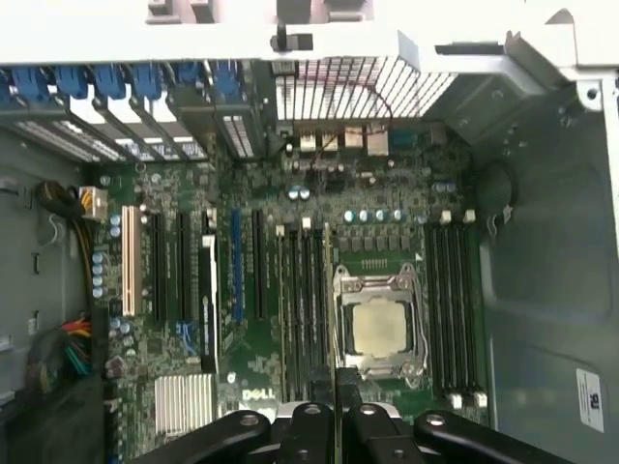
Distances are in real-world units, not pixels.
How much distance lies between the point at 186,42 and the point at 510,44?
16.0 centimetres

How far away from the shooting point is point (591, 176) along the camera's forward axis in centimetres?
20.5

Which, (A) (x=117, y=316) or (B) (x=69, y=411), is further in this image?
(A) (x=117, y=316)

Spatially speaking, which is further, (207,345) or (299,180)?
(299,180)

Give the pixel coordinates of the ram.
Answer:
(327, 291)

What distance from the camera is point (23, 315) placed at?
238mm

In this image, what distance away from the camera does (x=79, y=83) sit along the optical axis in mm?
198

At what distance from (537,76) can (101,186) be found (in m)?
0.315

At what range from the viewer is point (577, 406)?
0.719 ft

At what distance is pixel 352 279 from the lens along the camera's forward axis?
1.036 ft

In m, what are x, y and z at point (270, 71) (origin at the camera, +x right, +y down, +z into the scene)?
(-0.019, -0.084, 0.192)

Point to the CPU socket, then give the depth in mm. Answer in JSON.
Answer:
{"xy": [379, 328], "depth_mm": 310}

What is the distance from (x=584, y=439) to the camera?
0.703ft

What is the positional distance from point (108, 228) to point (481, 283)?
0.313 meters

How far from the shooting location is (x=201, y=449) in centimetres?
9.6

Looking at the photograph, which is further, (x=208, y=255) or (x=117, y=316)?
(x=117, y=316)

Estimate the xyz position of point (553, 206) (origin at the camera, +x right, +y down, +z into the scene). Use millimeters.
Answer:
(154, -20, 237)

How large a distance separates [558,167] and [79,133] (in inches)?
11.82

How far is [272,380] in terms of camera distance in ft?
1.018
